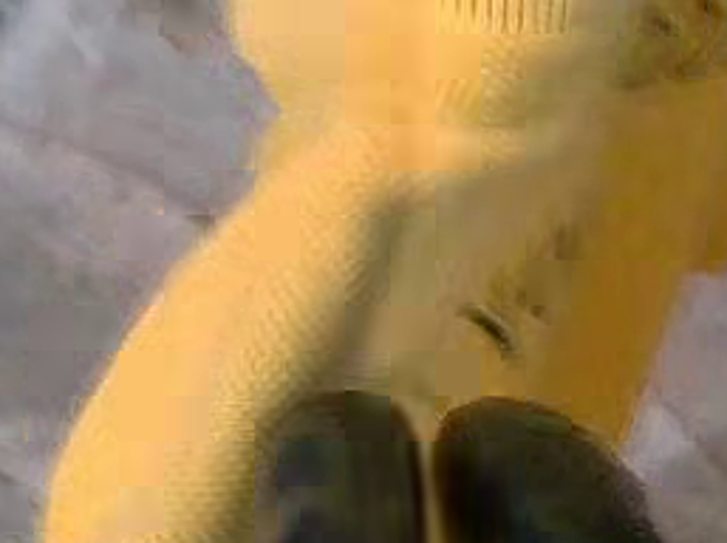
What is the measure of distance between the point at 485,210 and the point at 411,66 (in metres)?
0.016

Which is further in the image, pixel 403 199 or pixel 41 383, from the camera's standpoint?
pixel 41 383

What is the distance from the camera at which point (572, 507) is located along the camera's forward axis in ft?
0.240

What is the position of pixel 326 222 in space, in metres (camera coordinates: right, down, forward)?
(-0.003, -0.004, 0.107)

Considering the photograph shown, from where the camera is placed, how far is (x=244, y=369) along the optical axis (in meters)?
0.101

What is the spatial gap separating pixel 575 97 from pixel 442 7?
0.016 metres

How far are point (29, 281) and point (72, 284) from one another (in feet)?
0.113

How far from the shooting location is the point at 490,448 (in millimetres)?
84

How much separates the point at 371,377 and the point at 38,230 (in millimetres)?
907

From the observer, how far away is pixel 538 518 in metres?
0.073

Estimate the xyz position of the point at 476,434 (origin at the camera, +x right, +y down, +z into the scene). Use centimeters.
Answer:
(0.9, 1.3, 8.8)

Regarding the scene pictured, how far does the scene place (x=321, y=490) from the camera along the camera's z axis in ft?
0.253

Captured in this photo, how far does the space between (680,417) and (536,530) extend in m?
0.876

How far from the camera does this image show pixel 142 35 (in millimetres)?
1120

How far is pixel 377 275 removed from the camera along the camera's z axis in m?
0.108

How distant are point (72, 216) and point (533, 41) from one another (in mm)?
912

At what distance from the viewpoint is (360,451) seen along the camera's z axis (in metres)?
0.083

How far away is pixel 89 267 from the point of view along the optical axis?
955mm

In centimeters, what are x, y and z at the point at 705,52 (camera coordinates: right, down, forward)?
(5.2, -3.3, 17.8)
